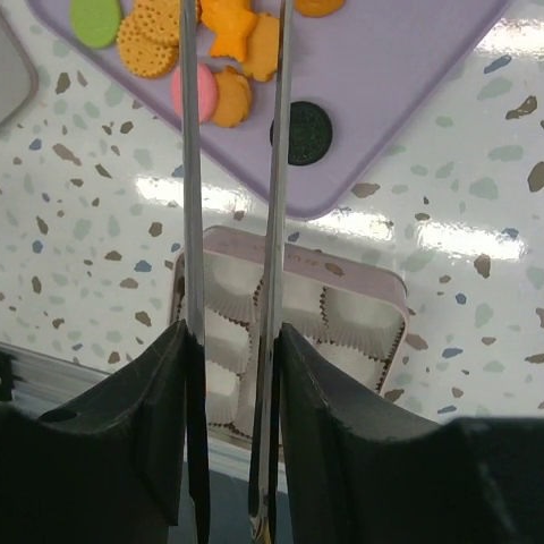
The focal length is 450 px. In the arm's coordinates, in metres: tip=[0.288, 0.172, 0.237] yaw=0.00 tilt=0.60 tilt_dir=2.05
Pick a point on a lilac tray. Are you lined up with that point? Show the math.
Lilac tray: at (371, 59)
Going straight down, the gripper lands at: (321, 209)
Offset right in the picture: about 0.027 m
Offset up in the picture: about 0.104 m
Picture right, in the arm's axes = (cos(yaw), sin(yaw)) = (cos(0.00), sin(0.00)) = (1.000, 0.000)
Picture up, in the arm's axes = (-sin(yaw), cos(yaw)) = (0.000, 1.000)
Move = offset right * picture right + offset up * picture up = 0.027 * (1.000, 0.000) + 0.104 * (0.000, 1.000) = (0.027, 0.104) m
New position = tip + move = (0.288, 0.172) + (0.027, 0.104) = (0.315, 0.276) m
Distance to move = sqrt(0.027^2 + 0.104^2) = 0.107 m
Lined up (within 0.02 m)? 0.107 >= 0.02, so no
